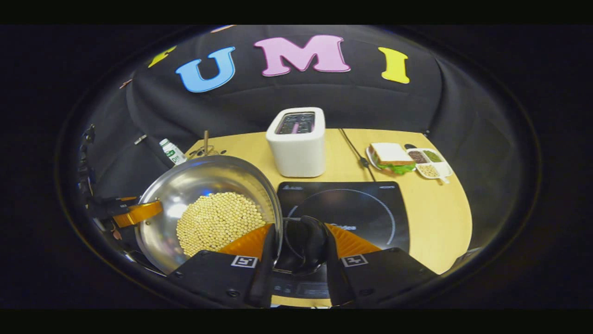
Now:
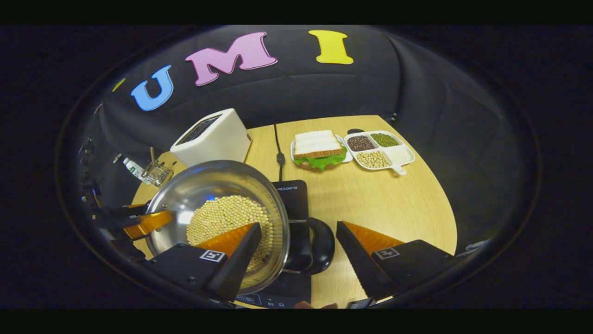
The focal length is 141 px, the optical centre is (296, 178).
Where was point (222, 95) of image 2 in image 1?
[289, 91]
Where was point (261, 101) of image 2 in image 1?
[326, 107]
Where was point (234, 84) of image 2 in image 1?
[303, 82]
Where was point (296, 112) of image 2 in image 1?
[353, 123]
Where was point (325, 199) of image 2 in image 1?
hidden
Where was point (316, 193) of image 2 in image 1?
hidden
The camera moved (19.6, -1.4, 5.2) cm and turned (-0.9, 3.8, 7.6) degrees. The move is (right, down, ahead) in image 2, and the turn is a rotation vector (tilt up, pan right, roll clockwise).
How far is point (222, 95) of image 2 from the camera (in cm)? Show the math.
In image 1: (289, 91)
Lens distortion: too large to triangulate
Depth by eye ≈ 42.2 cm
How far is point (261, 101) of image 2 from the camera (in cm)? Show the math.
In image 1: (326, 107)
Lens distortion: too large to triangulate
Depth by eye ≈ 48.8 cm
